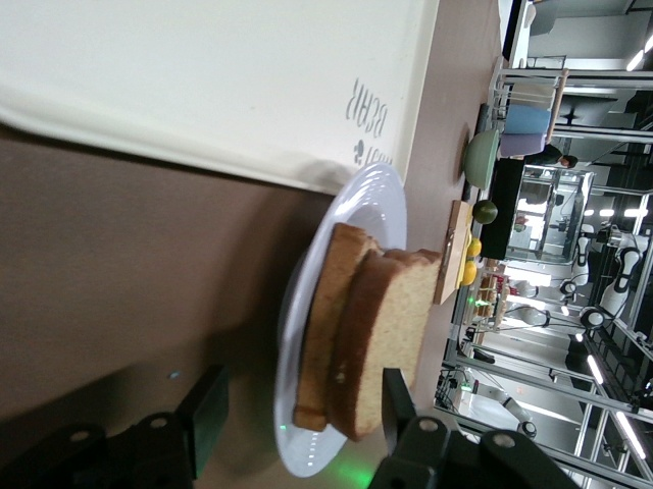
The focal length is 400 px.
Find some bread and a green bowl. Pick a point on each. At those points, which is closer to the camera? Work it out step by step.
Bread: pixel (350, 245), depth: about 20.6 cm
Green bowl: pixel (484, 145), depth: about 83.2 cm
Compare the depths: 20.6 < 83.2
Closer: bread
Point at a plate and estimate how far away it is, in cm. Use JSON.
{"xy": [370, 203], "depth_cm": 26.5}
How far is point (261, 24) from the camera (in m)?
0.170
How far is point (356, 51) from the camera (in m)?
0.262
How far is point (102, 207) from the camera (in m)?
0.120
